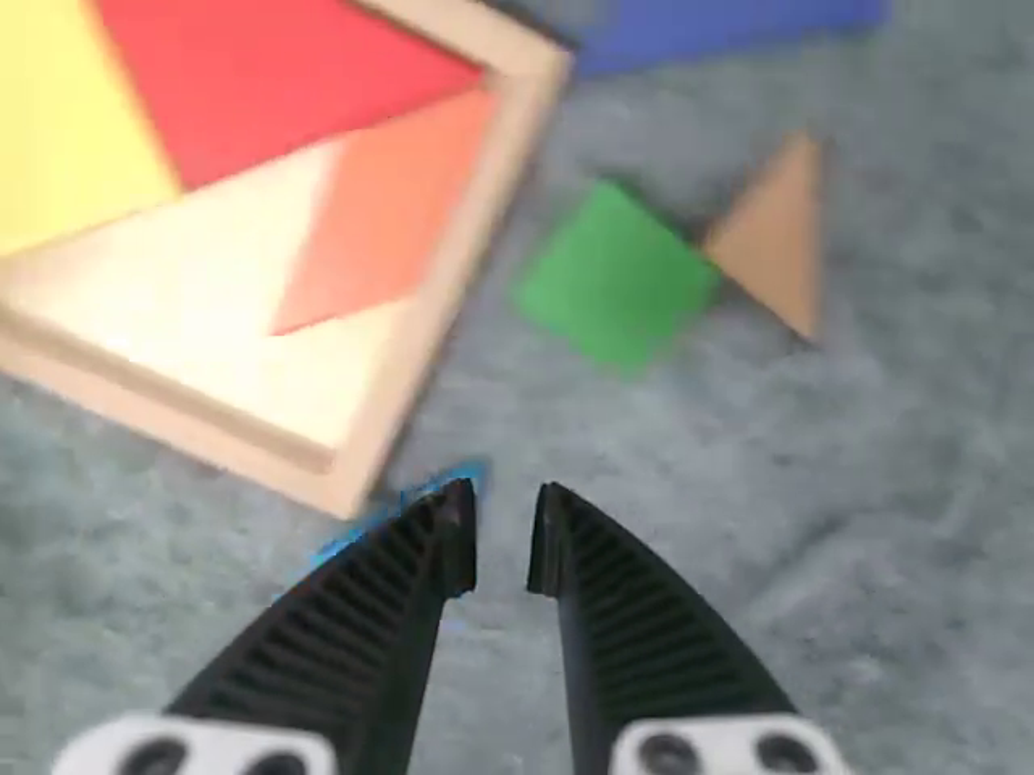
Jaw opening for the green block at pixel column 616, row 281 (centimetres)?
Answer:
~3.7 cm.
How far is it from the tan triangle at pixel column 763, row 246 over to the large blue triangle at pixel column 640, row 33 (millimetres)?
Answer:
~53 mm.
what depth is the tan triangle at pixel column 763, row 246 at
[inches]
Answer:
~6.5 in.
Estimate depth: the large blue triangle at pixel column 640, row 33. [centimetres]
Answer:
~15.3 cm.
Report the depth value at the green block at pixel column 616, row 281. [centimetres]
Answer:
~16.7 cm.
